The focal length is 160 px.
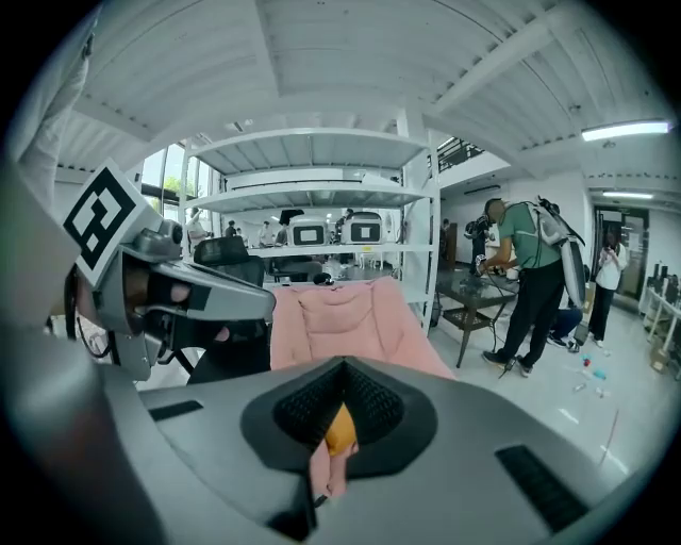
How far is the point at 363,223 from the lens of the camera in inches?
50.00

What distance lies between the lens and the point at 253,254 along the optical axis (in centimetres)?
103.6

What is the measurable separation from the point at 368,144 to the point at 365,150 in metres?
0.12

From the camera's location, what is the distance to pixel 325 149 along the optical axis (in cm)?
122.4

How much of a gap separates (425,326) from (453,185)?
4409 millimetres

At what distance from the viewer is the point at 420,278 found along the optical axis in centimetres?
179.5

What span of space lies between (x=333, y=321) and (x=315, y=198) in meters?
1.10

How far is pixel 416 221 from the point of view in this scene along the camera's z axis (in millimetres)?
1665

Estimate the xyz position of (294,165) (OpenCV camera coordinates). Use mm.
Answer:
(-524, -1168, 1503)

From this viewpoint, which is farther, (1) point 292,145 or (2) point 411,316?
(1) point 292,145

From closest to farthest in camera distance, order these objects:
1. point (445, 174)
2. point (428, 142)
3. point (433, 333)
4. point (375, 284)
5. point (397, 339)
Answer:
point (397, 339) → point (375, 284) → point (428, 142) → point (433, 333) → point (445, 174)

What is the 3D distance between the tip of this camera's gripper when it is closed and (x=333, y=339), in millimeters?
713

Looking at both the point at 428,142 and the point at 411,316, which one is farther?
the point at 428,142

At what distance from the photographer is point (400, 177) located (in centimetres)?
168.5

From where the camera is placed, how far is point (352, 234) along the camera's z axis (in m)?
1.28

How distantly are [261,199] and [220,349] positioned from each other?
1192 mm

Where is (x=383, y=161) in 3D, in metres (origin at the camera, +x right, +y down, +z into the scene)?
(0.424, -1.183, 1.462)

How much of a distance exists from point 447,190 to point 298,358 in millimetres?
5684

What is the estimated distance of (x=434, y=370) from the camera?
0.54m

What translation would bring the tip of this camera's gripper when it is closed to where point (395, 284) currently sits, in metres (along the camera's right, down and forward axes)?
(0.298, 0.006, 0.769)

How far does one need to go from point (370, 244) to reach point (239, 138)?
1.31m

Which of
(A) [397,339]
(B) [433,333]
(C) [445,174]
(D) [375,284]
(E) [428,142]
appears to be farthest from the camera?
(C) [445,174]

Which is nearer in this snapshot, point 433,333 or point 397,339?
point 397,339

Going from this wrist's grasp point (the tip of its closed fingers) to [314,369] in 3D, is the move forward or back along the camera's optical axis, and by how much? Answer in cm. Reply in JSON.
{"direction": "back", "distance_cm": 2.0}

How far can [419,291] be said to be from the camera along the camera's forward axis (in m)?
1.52

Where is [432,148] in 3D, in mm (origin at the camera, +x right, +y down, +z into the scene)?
(764, -1075, 1066)

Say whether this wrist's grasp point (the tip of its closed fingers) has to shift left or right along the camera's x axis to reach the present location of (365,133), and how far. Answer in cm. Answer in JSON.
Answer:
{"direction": "right", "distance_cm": 17.8}
